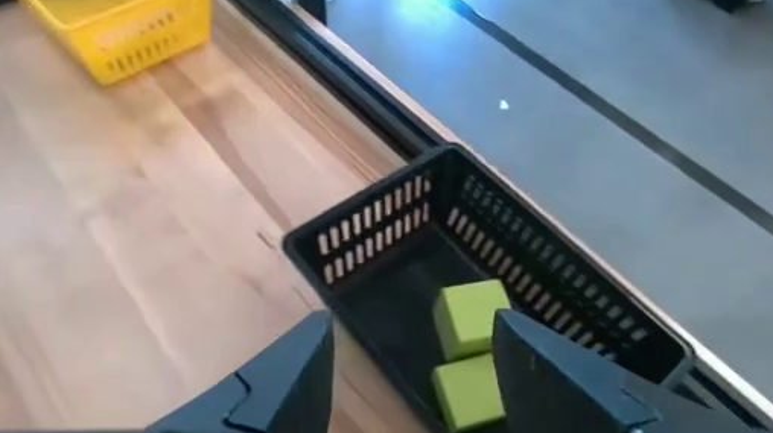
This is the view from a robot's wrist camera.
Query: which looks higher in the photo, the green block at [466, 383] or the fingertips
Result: the fingertips
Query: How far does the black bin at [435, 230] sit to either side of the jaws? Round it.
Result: right 3cm
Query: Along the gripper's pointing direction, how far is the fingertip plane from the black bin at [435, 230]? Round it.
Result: approximately 19cm
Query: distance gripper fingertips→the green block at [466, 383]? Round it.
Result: approximately 13cm
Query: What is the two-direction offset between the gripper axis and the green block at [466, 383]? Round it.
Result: right 3cm, down 8cm
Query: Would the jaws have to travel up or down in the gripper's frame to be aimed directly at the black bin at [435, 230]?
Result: down
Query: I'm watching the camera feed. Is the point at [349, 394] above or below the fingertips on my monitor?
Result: below
